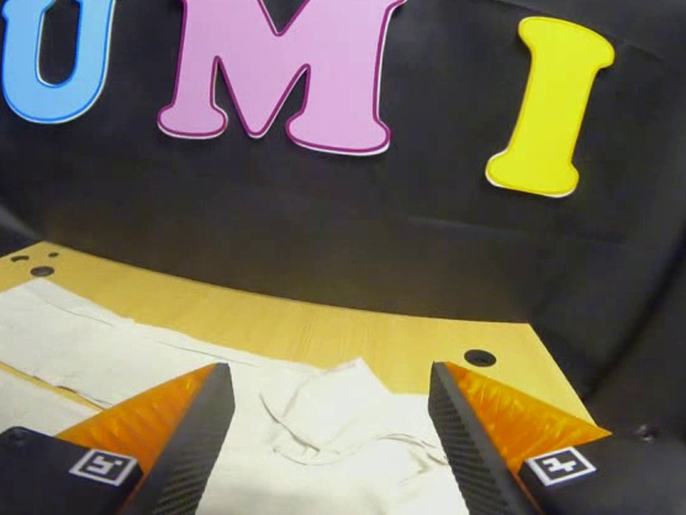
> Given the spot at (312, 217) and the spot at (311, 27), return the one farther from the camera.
Of the two, the spot at (312, 217) and the spot at (311, 27), the farther is the spot at (312, 217).
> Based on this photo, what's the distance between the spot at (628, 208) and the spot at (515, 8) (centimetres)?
The straight-line distance between the spot at (628, 208) and the spot at (515, 8) is 40.9 cm.
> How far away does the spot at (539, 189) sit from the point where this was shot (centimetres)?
The depth at the spot at (539, 189) is 54.0 cm.
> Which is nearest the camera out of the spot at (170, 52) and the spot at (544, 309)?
For the spot at (170, 52) versus the spot at (544, 309), closer to the camera is the spot at (170, 52).
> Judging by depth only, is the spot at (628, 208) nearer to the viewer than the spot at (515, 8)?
No.
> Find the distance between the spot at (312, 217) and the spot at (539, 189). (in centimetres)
As the crow flies, the spot at (312, 217) to the spot at (539, 189) is 35.1 cm.
